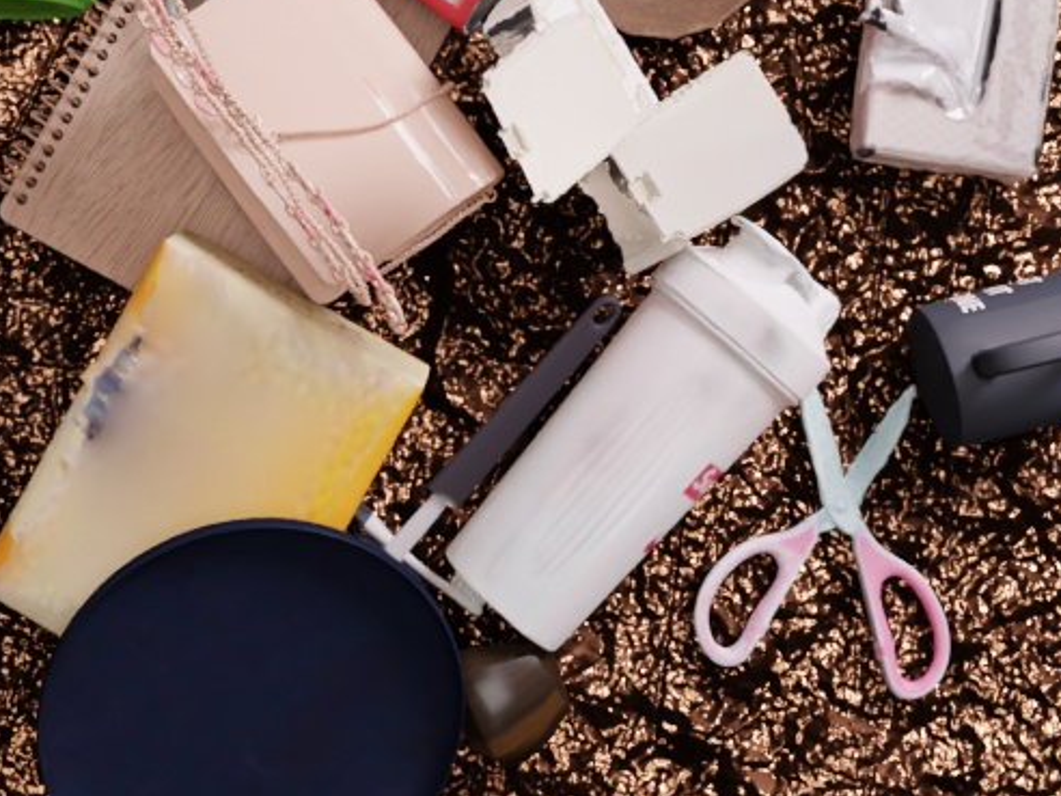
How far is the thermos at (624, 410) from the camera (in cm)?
96.7
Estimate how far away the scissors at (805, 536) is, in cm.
99.2
